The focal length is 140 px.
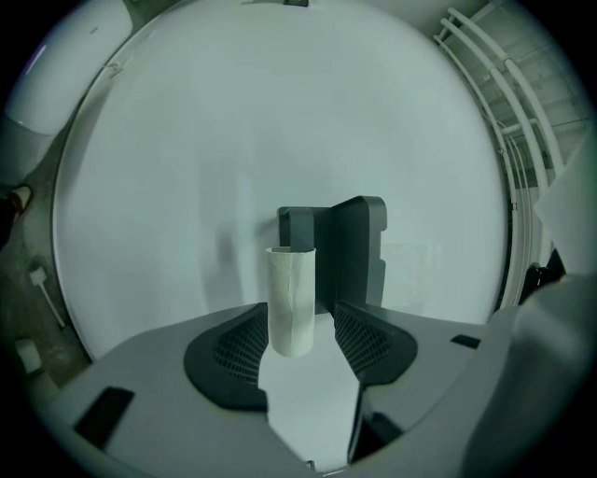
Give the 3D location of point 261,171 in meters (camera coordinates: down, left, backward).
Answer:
(-0.091, 0.051, -0.178)

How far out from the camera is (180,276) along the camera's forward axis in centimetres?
16.5

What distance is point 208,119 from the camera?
155mm

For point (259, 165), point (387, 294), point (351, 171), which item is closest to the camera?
point (259, 165)

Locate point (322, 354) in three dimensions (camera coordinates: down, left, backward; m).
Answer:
(0.219, -0.043, -0.218)

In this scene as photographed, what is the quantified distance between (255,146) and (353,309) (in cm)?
21.9

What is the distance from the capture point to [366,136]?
0.670ft

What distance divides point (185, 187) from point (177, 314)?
7.69 inches

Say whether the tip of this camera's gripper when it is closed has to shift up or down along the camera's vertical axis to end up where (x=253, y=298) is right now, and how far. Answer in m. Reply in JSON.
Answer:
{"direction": "down", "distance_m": 0.034}

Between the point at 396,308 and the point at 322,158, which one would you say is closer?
the point at 322,158

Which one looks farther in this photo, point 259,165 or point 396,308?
point 396,308

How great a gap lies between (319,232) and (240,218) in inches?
4.24

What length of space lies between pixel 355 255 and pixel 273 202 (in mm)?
123

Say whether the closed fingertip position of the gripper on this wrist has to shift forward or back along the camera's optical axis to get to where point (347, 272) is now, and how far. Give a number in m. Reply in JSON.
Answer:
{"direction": "forward", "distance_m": 0.041}

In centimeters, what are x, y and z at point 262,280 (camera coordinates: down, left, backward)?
(6.0, 5.1, -18.9)

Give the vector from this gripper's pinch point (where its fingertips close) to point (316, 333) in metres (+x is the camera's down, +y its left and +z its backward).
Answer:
(0.111, -0.022, -0.103)

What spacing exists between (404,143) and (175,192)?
0.422 metres

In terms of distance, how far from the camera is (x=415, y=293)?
0.253 metres

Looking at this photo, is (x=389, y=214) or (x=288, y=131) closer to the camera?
(x=288, y=131)

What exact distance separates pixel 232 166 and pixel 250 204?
6.0 centimetres

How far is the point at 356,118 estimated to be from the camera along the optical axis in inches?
7.83

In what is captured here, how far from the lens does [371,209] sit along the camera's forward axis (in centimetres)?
11.0

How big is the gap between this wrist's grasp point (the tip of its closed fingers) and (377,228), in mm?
85

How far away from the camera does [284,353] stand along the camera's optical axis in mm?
106

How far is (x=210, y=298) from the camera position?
176 millimetres

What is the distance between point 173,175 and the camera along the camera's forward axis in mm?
153

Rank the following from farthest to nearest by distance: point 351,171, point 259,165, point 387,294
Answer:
point 387,294, point 351,171, point 259,165
